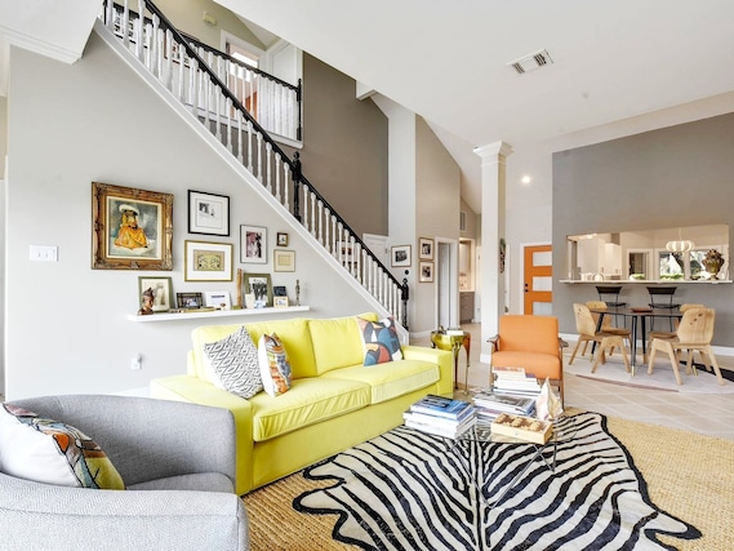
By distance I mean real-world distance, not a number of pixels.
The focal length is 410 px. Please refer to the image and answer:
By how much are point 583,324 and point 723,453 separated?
2.61 meters

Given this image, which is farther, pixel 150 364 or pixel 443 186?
pixel 443 186

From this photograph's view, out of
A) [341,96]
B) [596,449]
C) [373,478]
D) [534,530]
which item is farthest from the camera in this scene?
[341,96]

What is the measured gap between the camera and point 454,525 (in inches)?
73.8

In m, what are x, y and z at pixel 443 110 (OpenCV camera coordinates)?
(0.81, -1.77, 4.40)

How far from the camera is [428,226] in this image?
7.84 meters

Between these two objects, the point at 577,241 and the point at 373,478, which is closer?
the point at 373,478

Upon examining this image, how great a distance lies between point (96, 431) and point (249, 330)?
1392mm

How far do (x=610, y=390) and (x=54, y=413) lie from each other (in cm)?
458

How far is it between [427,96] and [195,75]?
2.51 m

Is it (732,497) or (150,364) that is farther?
(150,364)

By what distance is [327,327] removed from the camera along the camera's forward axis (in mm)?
3272

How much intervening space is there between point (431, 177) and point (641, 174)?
11.4ft

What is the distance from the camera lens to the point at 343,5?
280cm

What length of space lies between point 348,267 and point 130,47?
142 inches

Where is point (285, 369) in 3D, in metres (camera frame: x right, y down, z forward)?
(-0.50, 0.58, 2.49)

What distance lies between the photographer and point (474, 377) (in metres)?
4.64

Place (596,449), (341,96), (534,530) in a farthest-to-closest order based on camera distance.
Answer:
(341,96), (596,449), (534,530)

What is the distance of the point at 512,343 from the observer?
3983 millimetres

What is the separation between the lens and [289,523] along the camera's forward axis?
6.07 feet

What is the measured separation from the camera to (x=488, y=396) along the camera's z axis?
2.39 m

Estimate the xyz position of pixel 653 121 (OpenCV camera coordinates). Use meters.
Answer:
(4.57, -2.46, 6.71)

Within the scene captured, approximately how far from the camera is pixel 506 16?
2870mm
